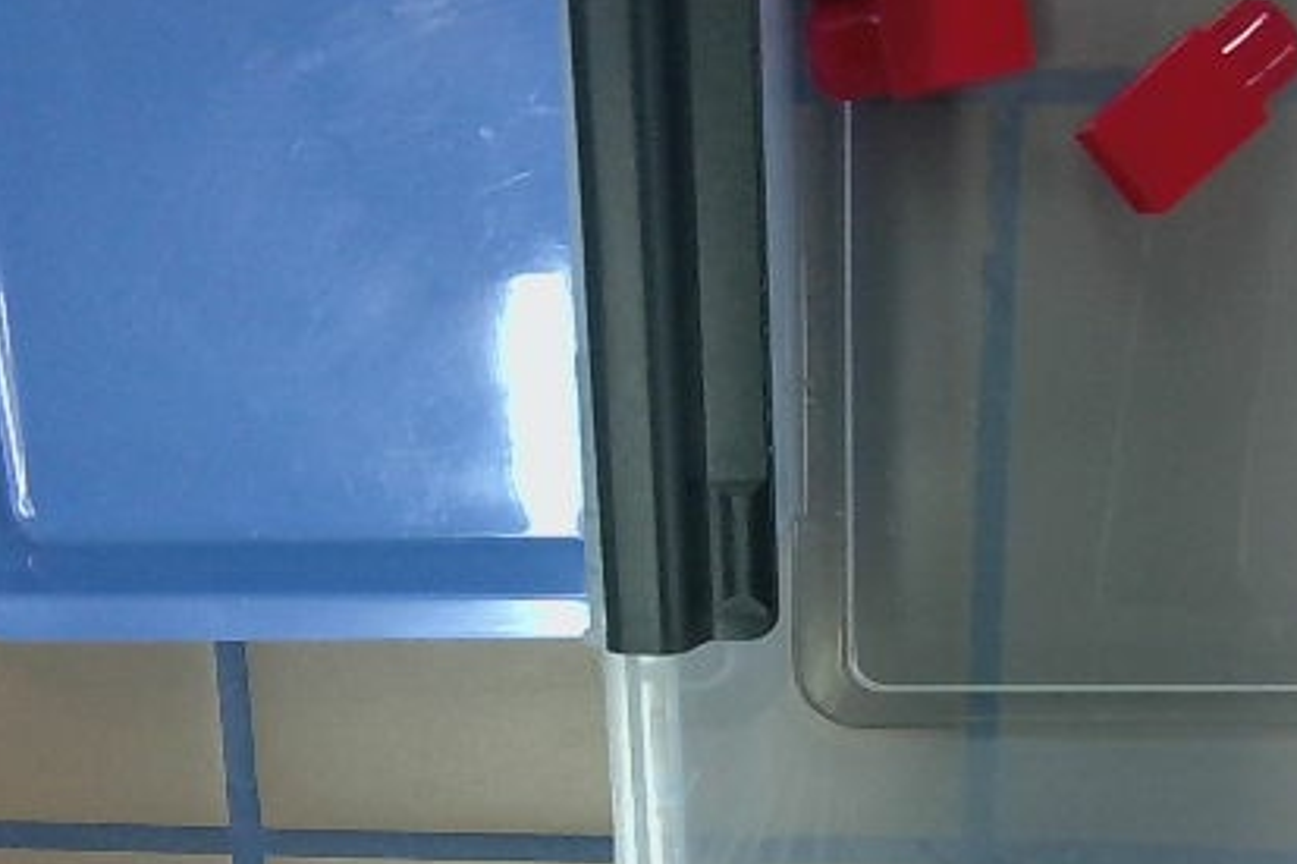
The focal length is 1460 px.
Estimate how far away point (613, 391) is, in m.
0.263
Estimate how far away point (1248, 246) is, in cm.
42.1
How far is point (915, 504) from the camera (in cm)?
44.2
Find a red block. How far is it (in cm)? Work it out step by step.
Pixel: (1194, 108)
Endpoints: (1113, 180), (1289, 23)
Apparent size = √((1289 - 1113)² + (180 - 23)²) = 236 px
True size ≈ 5.9 cm
Distance = focal length × true size / apparent size = 1460 × 5.9 / 236 = 36.5 cm
